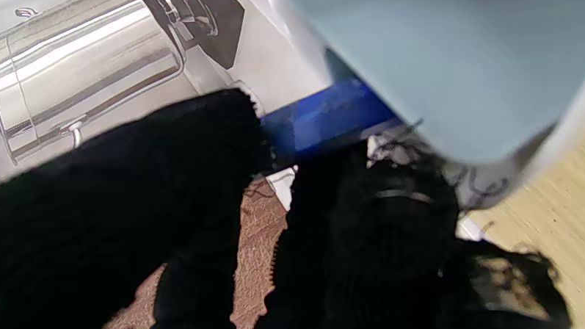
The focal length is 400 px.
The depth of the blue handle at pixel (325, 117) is 9.6 cm.
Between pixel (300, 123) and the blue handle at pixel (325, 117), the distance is 0.6 cm.
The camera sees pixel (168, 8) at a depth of 59.1 cm.
